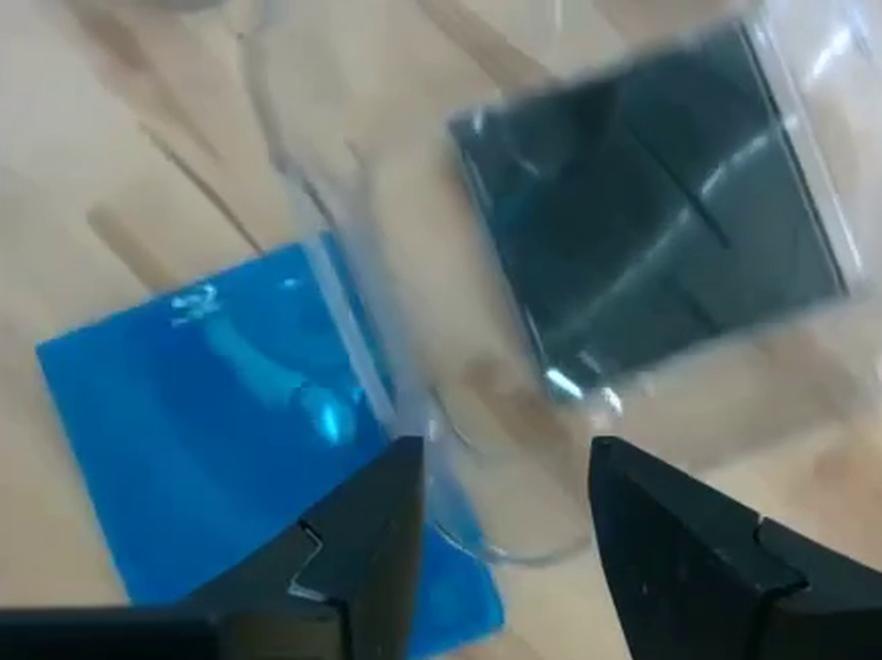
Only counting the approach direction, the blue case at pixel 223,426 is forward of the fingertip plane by 141 mm.
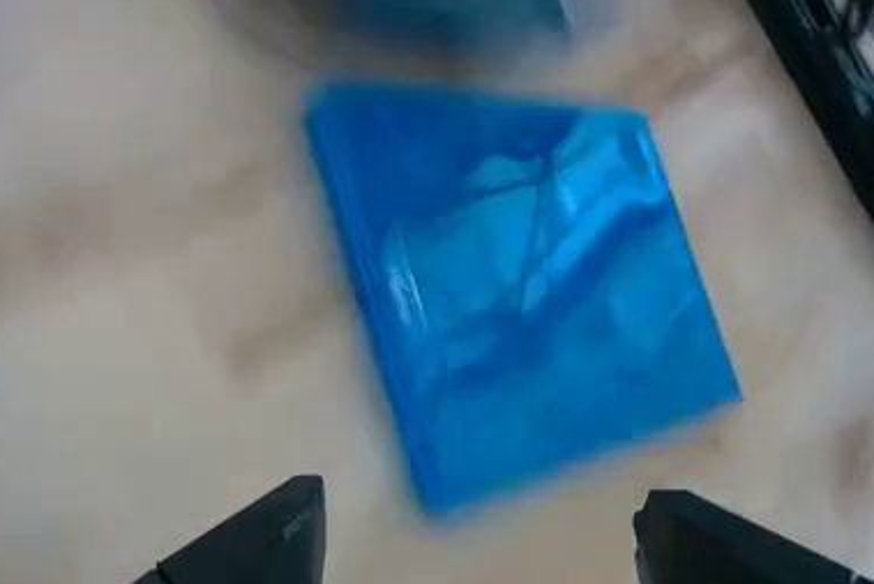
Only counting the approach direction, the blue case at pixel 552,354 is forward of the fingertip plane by 197 mm.
